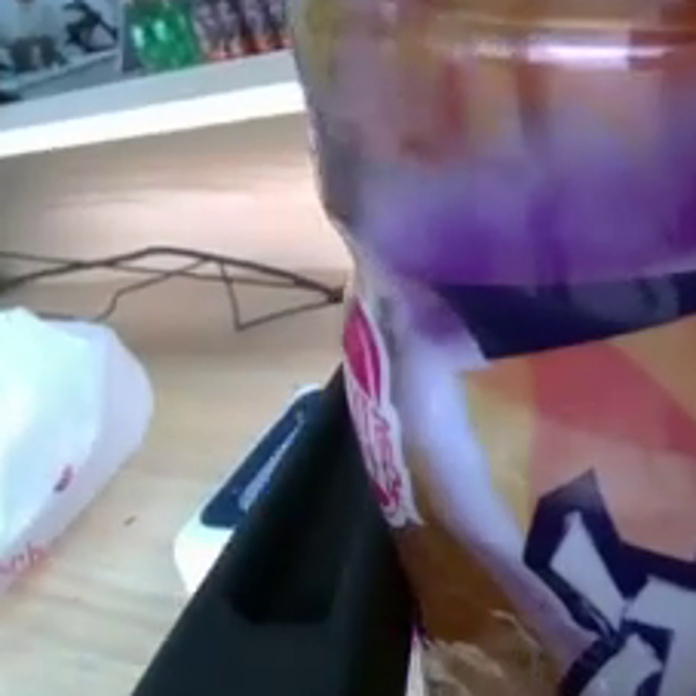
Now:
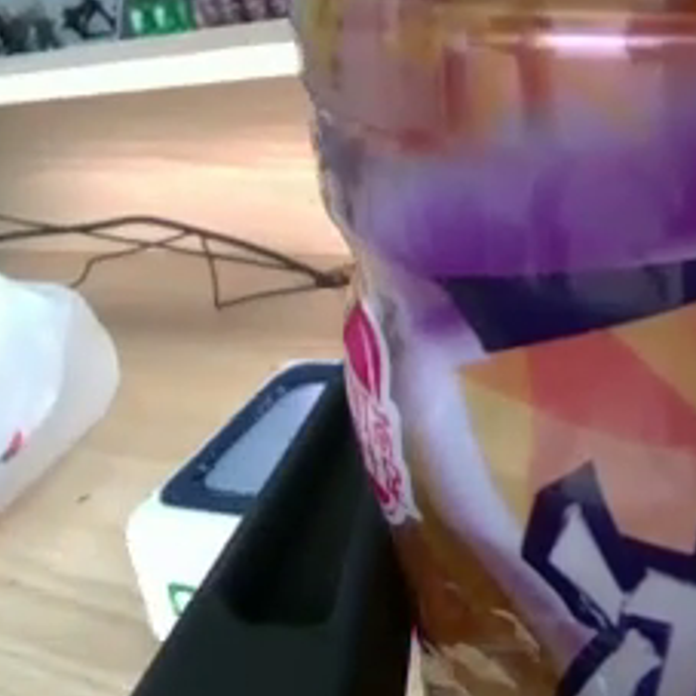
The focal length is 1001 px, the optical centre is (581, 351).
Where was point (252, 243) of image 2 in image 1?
[266, 265]
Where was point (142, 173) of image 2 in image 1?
[159, 205]
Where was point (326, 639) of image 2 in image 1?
on the gripper
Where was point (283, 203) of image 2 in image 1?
[293, 225]
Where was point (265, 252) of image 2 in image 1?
[278, 273]
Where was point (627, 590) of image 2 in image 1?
moved
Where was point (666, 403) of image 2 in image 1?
moved
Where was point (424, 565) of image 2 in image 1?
on the gripper
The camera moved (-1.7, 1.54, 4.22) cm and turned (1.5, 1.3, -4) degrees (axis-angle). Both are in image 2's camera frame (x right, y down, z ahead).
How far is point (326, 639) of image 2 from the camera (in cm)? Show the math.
In image 1: it moves with the camera, so can't triangulate
Estimated depth ≈ 7.7 cm
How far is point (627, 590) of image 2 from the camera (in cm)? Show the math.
In image 1: it moved, so can't triangulate
Estimated depth ≈ 7.4 cm
